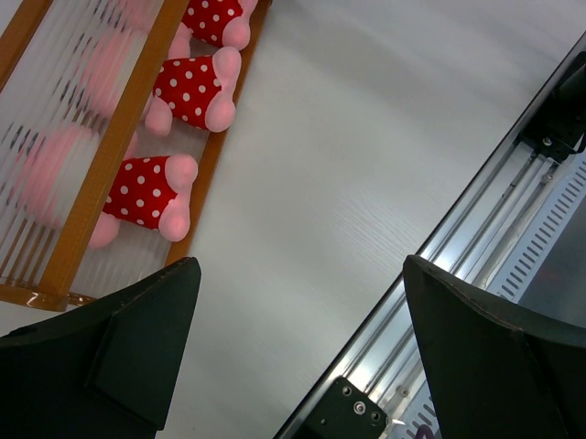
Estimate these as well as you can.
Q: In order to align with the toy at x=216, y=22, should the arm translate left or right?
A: left
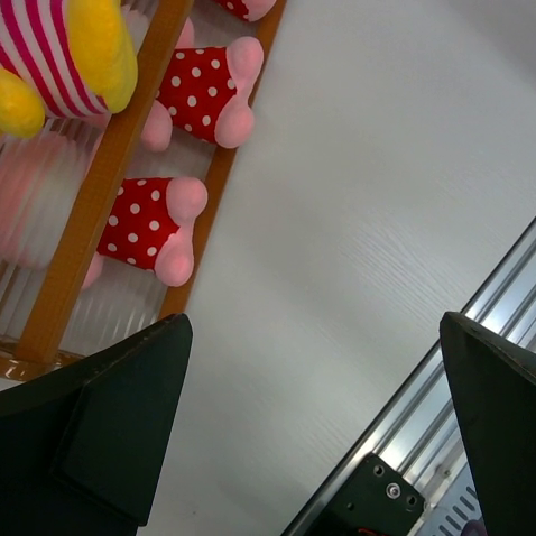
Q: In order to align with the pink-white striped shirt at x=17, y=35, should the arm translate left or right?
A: left
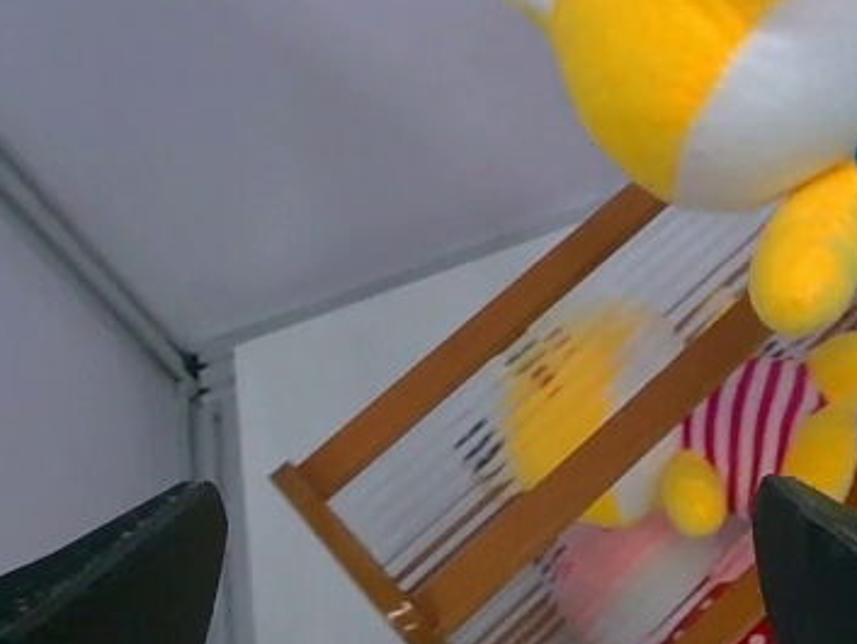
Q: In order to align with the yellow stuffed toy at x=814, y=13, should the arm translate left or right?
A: right
